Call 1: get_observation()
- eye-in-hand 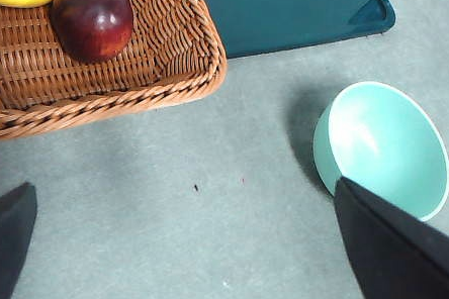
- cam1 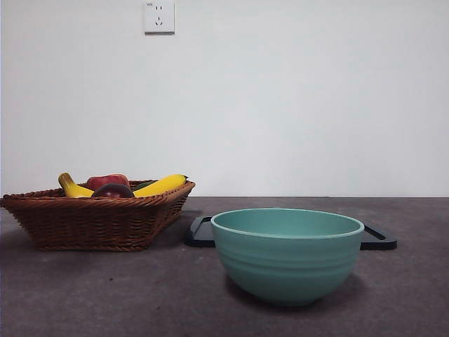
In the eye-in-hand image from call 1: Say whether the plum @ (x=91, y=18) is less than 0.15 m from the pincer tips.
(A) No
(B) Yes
A
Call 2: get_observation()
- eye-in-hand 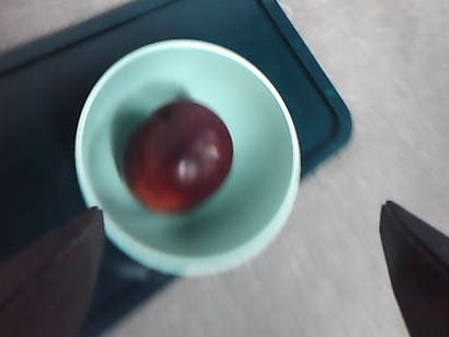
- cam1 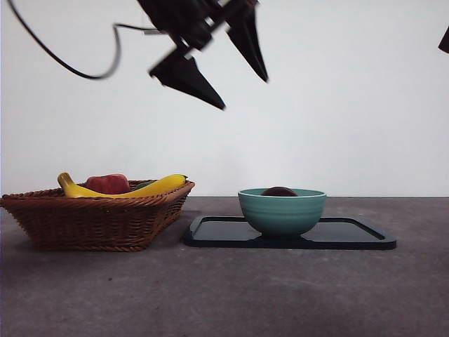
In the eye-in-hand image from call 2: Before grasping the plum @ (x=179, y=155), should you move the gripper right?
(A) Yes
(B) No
B
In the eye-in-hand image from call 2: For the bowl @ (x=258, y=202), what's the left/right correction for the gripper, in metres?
Right 0.007 m
